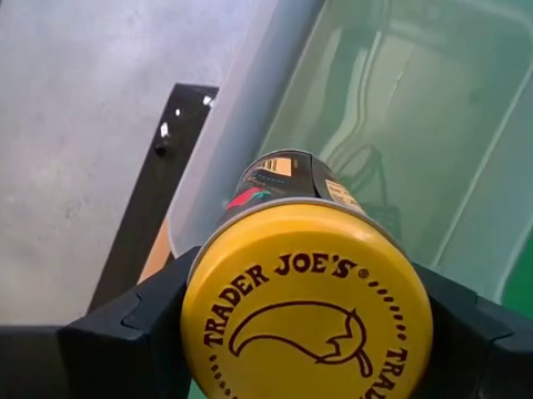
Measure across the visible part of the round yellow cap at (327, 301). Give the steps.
Actual size ~ 4.5 cm
Edges: (184, 301), (428, 301)
Size in pixels = 428 - 184 = 244 px
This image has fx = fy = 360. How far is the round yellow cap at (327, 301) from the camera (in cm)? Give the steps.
Depth = focal length * actual size / size in pixels = 360 * 4.5 / 244 = 6.6 cm
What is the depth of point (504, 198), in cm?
19.5
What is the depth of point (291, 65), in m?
0.212
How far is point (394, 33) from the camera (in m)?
0.203
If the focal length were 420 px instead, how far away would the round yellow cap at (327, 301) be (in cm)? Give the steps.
Depth = focal length * actual size / size in pixels = 420 * 4.5 / 244 = 7.7 cm
